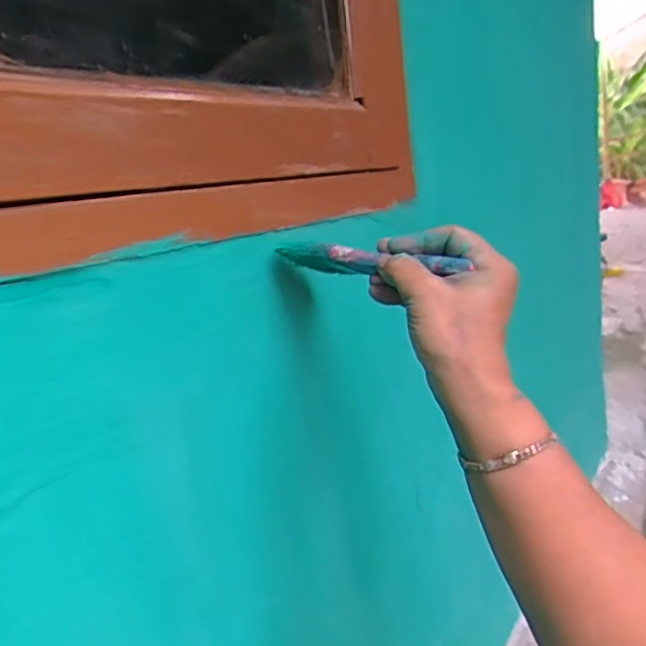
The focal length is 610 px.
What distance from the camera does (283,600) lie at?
0.531 meters

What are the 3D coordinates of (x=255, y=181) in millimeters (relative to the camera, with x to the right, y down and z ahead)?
(-55, -116, 496)

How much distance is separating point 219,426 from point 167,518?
7.8 centimetres

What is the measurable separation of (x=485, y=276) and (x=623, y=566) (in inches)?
6.82

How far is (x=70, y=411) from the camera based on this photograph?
0.369 metres

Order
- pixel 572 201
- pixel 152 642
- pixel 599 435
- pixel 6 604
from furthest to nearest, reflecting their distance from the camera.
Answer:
1. pixel 599 435
2. pixel 572 201
3. pixel 152 642
4. pixel 6 604

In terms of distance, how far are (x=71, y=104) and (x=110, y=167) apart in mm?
42

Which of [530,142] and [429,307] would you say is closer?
[429,307]

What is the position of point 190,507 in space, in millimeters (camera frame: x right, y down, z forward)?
(-96, 134, 442)

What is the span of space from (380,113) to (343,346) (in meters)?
0.255

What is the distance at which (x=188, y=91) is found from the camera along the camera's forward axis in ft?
1.440

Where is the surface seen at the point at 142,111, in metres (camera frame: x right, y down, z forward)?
(-0.120, -0.141, 0.404)

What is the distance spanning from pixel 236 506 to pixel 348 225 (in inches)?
11.16

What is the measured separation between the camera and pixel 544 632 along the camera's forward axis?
0.340 m

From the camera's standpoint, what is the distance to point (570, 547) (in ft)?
1.058

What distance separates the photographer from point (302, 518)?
54.1 cm

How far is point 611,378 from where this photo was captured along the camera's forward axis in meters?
2.381

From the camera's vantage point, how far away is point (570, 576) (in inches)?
12.64

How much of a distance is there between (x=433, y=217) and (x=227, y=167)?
1170 mm

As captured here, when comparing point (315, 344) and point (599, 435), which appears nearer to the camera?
point (315, 344)

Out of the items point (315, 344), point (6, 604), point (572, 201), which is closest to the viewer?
point (6, 604)

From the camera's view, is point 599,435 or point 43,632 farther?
point 599,435

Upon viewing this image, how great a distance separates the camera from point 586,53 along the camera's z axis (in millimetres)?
1492
